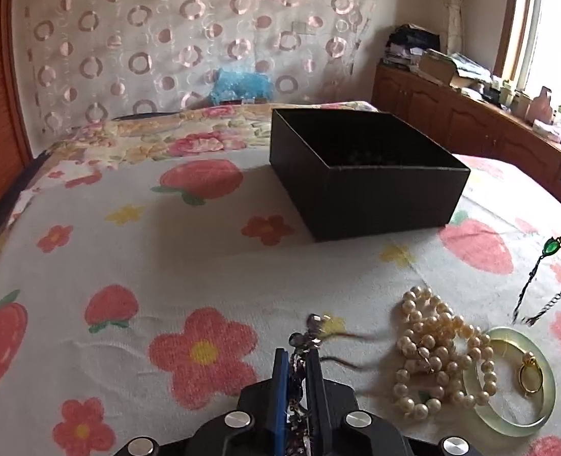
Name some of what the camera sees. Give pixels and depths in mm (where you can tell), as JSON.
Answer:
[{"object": "flowered hair comb", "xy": [305, 342]}, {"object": "pale green bangle", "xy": [509, 423]}, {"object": "strawberry-and-flower sheet", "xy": [196, 265], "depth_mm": 190}, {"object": "pearl necklace", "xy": [440, 357]}, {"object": "gold ring", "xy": [529, 377]}]

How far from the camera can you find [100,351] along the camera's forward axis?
0.136 metres

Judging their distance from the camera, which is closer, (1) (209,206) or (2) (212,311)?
(2) (212,311)

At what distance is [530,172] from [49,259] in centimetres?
156.1

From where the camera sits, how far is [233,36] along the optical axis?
172.1 centimetres

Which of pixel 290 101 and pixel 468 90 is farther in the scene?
pixel 290 101

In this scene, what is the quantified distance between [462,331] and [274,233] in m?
0.137

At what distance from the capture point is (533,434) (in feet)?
0.323

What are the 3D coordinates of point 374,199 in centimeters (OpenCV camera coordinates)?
(6.2, -2.0, 20.1)

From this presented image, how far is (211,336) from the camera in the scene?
0.150 meters

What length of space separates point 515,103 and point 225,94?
173.9 cm

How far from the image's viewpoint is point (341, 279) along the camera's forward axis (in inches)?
7.36

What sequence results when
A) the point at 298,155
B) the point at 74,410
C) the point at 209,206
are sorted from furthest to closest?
the point at 209,206 > the point at 298,155 > the point at 74,410

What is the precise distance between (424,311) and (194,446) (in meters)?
0.149

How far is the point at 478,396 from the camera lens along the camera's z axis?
112 millimetres

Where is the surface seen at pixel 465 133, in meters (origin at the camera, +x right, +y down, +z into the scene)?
(0.959, -0.546, 1.407)

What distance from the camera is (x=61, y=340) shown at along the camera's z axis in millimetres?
138

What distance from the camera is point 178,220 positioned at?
0.227 metres
